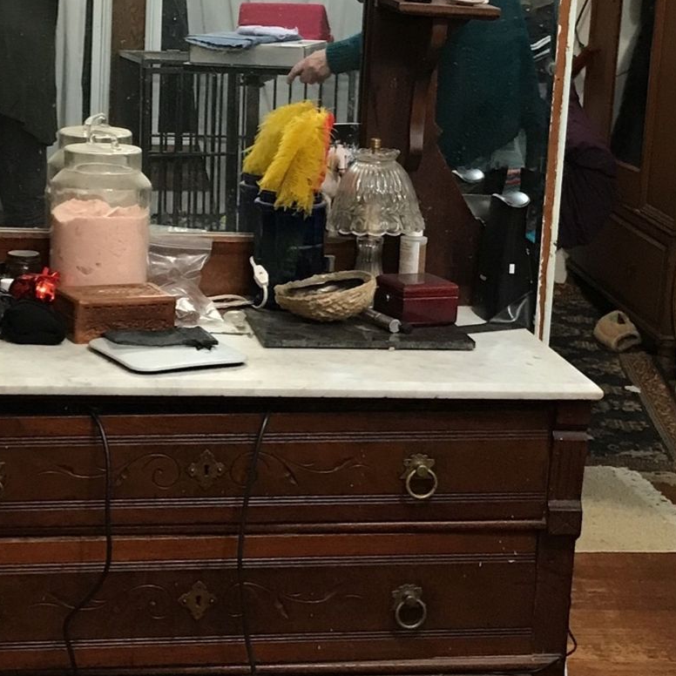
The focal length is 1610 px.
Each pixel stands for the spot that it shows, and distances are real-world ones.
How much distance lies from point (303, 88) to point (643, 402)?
272 centimetres

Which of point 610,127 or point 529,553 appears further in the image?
point 610,127

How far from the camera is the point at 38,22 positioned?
2.44m

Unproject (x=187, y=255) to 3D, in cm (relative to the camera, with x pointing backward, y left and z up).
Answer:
(-256, 24, 13)

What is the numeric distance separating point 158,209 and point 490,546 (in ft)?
2.42

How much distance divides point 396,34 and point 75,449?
0.87 m

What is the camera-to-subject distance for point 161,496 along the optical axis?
2206mm

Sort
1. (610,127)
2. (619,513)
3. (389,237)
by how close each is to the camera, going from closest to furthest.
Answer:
(389,237)
(619,513)
(610,127)

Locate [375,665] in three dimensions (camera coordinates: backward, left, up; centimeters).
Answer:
(-234, -5, -46)

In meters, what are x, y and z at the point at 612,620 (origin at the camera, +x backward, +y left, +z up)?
(-3.49, -0.57, -0.59)

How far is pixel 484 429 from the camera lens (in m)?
2.29

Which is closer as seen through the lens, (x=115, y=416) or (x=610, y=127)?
(x=115, y=416)

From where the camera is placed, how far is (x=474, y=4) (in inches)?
98.1

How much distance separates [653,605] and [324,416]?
5.22ft

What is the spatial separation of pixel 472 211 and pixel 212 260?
1.41 feet

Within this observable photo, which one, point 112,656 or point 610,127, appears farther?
point 610,127

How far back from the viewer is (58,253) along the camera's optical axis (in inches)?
95.2

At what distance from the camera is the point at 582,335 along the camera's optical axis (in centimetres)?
570

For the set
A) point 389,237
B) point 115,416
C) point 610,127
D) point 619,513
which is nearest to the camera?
point 115,416

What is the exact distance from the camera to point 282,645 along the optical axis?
7.54 ft

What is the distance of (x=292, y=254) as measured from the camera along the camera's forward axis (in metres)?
2.53

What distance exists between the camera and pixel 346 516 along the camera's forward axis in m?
2.28

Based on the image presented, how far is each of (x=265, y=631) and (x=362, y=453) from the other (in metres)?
0.29
